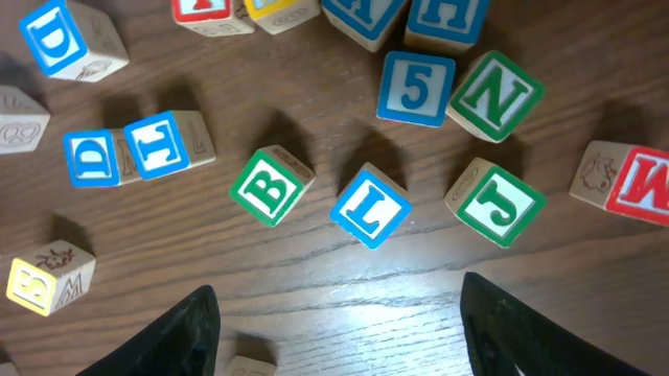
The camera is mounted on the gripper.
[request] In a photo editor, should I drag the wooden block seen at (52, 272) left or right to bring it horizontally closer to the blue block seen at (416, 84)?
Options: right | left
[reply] right
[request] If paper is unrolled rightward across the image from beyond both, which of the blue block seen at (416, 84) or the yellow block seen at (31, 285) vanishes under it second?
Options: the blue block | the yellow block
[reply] the blue block
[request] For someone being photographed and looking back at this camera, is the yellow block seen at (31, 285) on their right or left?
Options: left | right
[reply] right
